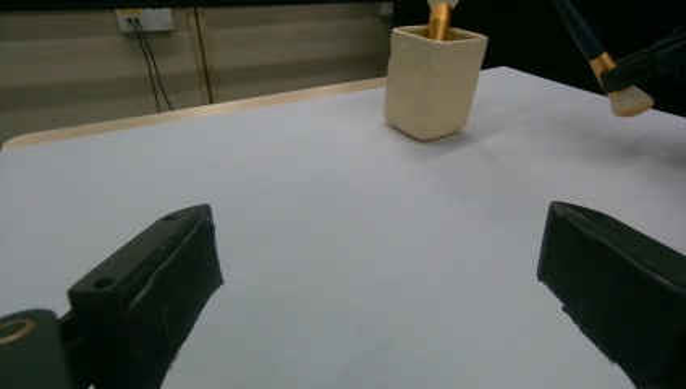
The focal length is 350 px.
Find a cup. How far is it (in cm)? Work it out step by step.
Pixel: (434, 67)
Opposite edges: (427, 139), (439, 41)
Size in pixels = √((439 - 427)² + (139 - 41)²) = 99 px
True size ≈ 10.1 cm
Distance from the camera = focal length · true size / size in pixels = 350 · 10.1 / 99 = 35.7 cm
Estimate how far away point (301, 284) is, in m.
0.222
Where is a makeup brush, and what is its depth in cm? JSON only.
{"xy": [630, 101], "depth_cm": 35.6}
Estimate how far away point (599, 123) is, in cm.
47.0
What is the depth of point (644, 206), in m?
0.311
